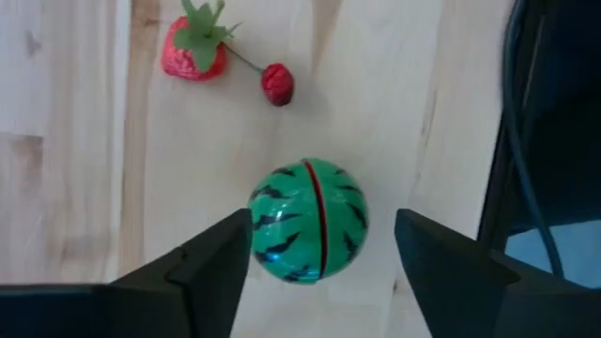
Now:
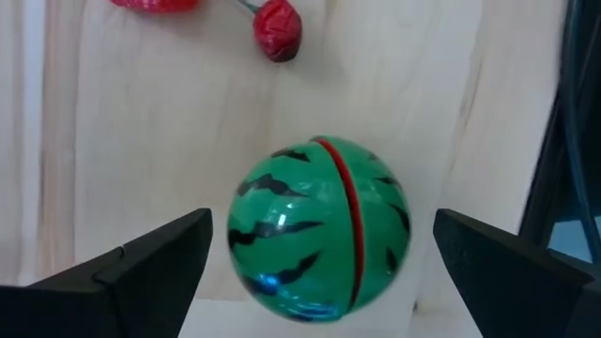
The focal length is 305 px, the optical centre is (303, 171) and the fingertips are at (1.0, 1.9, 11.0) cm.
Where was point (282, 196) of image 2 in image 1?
[278, 199]
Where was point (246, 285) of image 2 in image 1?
[258, 255]
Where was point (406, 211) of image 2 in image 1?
[361, 208]
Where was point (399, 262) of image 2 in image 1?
[358, 244]
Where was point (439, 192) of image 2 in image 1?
[407, 194]
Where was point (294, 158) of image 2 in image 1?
[285, 174]
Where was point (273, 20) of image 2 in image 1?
[273, 80]
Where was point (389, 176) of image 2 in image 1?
[350, 185]
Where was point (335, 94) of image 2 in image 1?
[321, 124]
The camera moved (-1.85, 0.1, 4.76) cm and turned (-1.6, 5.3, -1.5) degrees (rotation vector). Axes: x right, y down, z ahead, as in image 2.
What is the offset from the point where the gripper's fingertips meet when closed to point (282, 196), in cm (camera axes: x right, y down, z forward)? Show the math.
Same point in image 1: (278, 199)
Lens distortion: small
With the camera's turn undone = (278, 199) rotated by (1.6, -5.3, 1.5) degrees = (249, 190)
Disparity in x = 249 - 282 = -33 px
Pixels from centre = 249 - 303 = -54 px
Depth = (focal length · move right - pixels from centre · move ahead) / disparity = (305 · (-1.85) - (-54) · 4.76) / (-33) = (-564.25 - (-257.04)) / (-33) = -307.21 / (-33) = 9.3 cm
Right of the camera = (x - centre x) · depth / focal length = (282 - 303) · 9.3 / 305 = -0.6 cm
Down from the camera = (y - centre y) · depth / focal length = (196 - 171) · 9.3 / 305 = 0.8 cm
From the fingertips = (right, down, depth) - fingertips = (-0.6, 0.8, 9.3) - (1.0, 1.9, 11.0) = (-1.6, -1.1, -1.7) cm
Between the fingers? maybe
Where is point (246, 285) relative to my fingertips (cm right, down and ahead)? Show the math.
Same point in image 1: (258, 255)
Lens distortion: small
With the camera's turn undone = (258, 255) rotated by (1.6, -5.3, 1.5) degrees = (227, 246)
Disparity in y = 246 - 285 = -39 px
Pixels from centre = 246 - 171 = 75 px
Depth = (focal length · move down - pixels from centre · move ahead) / disparity = (305 · 0.1 - 75 · 4.76) / (-39) = (30.5 - 357) / (-39) = -326.5 / (-39) = 8.4 cm
Right of the camera = (x - centre x) · depth / focal length = (246 - 303) · 8.4 / 305 = -1.6 cm
Down from the camera = (y - centre y) · depth / focal length = (285 - 171) · 8.4 / 305 = 3.1 cm
From the fingertips = (right, down, depth) - fingertips = (-1.6, 3.1, 8.4) - (1.0, 1.9, 11.0) = (-2.6, 1.2, -2.6) cm
Between the fingers? maybe
